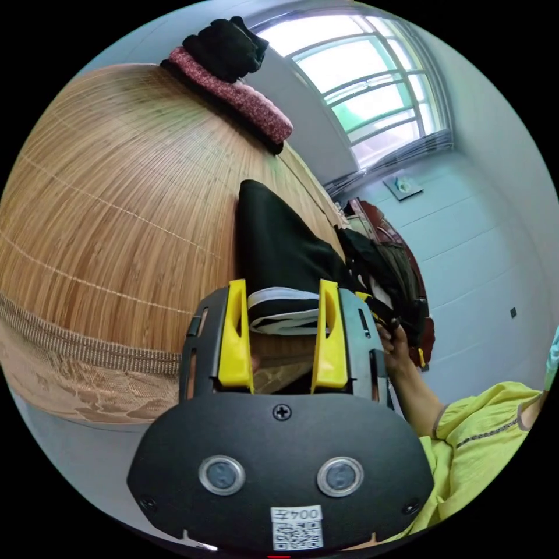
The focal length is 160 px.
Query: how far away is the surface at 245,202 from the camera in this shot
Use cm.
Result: 25cm
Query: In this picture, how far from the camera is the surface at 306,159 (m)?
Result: 2.19m
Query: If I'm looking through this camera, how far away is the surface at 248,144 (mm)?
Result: 437mm
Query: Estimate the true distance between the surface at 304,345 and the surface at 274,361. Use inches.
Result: 3in
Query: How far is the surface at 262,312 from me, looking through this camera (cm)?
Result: 17cm
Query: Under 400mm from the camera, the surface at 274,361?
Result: yes
